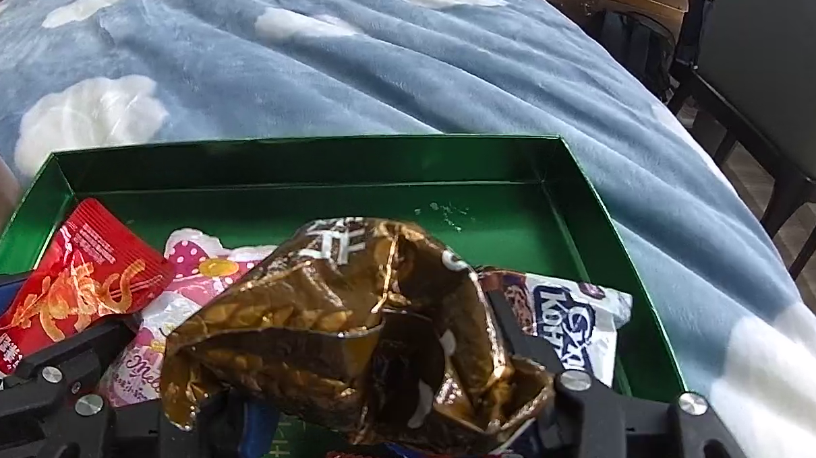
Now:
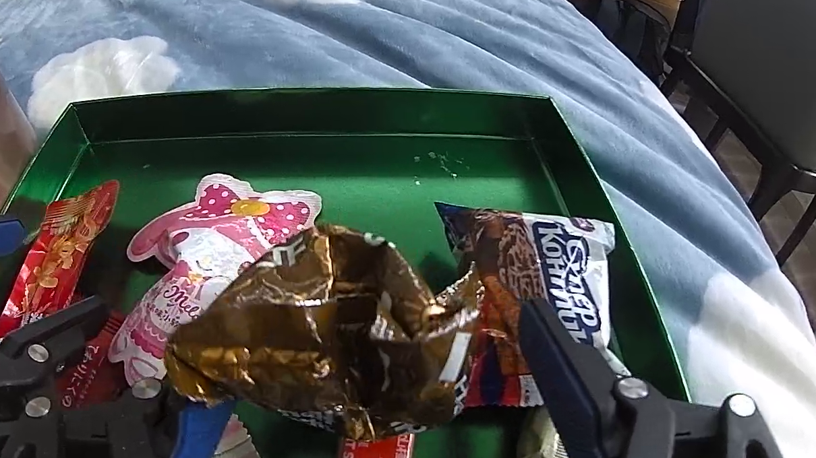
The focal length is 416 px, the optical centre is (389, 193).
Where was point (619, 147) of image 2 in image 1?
[634, 184]
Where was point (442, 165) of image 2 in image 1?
[445, 217]
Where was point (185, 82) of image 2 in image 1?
[171, 127]
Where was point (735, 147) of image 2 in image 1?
[744, 158]
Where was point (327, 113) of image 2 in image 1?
[318, 163]
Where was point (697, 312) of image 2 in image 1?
[721, 364]
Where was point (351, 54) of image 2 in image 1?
[346, 93]
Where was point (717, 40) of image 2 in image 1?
[724, 52]
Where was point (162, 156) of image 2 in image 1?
[147, 210]
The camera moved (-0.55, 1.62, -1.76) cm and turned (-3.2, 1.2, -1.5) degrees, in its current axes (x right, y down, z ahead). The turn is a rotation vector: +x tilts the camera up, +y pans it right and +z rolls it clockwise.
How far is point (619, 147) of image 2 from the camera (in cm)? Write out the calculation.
In image 1: (634, 184)
Lens distortion: too large to triangulate
Depth by eye ≈ 24.2 cm
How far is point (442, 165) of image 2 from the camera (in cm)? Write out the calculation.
In image 1: (445, 217)
Lens distortion: small
With the camera's turn undone = (445, 217) rotated by (3.2, -1.2, 1.5) degrees = (436, 195)
Shift in y = 195 - 165 = 30 px
Pixels from centre = 195 - 193 = 2 px
Depth = (focal length · move down - pixels from centre · move ahead) / shift = (416 · 1.62 - 2 · (-1.76)) / 30 = (673.92 - (-3.52)) / 30 = 677.44 / 30 = 22.6 cm
